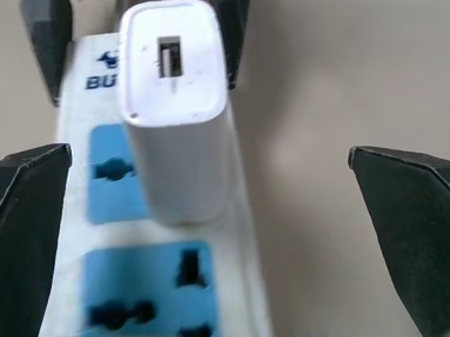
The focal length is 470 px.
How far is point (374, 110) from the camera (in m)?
0.182
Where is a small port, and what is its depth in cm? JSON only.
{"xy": [170, 53], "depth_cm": 11.0}
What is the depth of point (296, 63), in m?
0.198
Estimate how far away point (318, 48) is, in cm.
20.4
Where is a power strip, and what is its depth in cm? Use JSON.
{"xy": [134, 276], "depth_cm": 11.4}
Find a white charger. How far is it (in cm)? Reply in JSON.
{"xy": [173, 99], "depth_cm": 10.0}
